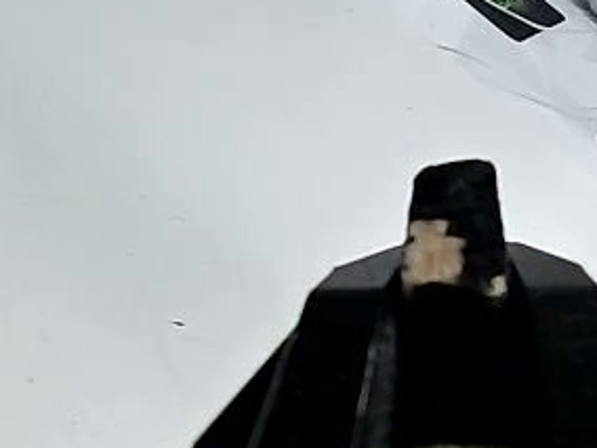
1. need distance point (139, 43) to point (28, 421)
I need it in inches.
Roughly 7.2 inches.
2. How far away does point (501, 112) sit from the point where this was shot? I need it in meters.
Roughly 0.452 meters.
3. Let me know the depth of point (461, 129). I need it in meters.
Roughly 0.400 meters.
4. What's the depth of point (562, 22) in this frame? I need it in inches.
Roughly 31.5 inches.
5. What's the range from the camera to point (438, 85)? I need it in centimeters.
Roughly 43.1 centimeters.
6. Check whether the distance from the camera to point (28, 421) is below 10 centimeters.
No.
